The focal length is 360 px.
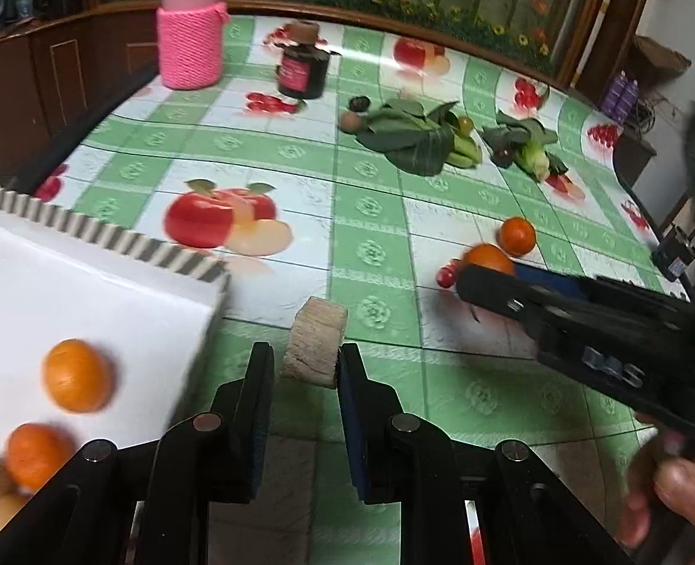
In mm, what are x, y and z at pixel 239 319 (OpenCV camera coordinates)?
(-59, 20, 193)

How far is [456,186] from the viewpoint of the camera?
1.090 ft

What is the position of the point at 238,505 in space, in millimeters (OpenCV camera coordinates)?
(-44, 98, 131)

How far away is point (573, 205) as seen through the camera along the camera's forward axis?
15.45 inches

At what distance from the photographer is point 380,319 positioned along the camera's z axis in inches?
8.51

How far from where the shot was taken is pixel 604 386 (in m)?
0.089

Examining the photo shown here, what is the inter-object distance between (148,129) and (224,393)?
30.4cm

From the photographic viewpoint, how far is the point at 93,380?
0.121 metres

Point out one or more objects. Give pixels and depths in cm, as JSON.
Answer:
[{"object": "white tray", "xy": [84, 229], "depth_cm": 15.9}, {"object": "dark jar", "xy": [303, 67], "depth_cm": 35.1}, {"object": "beige cut chunk", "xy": [315, 341], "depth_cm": 11.3}, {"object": "pink knitted jar", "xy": [190, 40], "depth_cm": 30.0}]

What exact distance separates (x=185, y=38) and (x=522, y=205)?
402mm

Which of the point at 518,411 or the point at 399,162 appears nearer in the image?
the point at 518,411

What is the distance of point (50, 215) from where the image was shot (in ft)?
0.508

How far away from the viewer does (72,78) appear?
2.873 ft

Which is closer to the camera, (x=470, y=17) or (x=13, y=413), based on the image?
(x=13, y=413)

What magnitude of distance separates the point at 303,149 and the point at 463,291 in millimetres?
209

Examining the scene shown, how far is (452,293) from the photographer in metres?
0.243

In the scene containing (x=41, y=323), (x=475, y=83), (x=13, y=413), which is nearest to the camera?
(x=13, y=413)

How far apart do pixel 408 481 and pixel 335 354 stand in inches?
2.06
